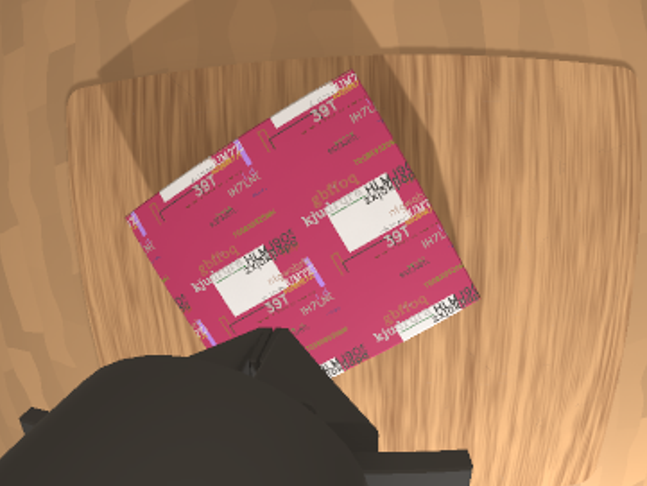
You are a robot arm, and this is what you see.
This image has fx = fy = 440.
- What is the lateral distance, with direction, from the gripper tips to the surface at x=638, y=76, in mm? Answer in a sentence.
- The side-to-side move that centers the gripper on the surface at x=638, y=76 is 197 mm to the right.
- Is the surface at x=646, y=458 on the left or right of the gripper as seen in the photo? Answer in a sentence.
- To reach the surface at x=646, y=458, the hand has to go right.
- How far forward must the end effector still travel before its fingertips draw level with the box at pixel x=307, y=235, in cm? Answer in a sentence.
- Along where the gripper points, the separation between its tips and the box at pixel x=307, y=235 is 7.5 cm.
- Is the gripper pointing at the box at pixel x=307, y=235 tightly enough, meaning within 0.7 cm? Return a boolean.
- false
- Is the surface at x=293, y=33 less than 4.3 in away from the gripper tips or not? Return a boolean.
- false
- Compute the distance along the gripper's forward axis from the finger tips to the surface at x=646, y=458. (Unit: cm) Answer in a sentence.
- The remaining forward travel before the fingers are even with the surface at x=646, y=458 is 11.7 cm.
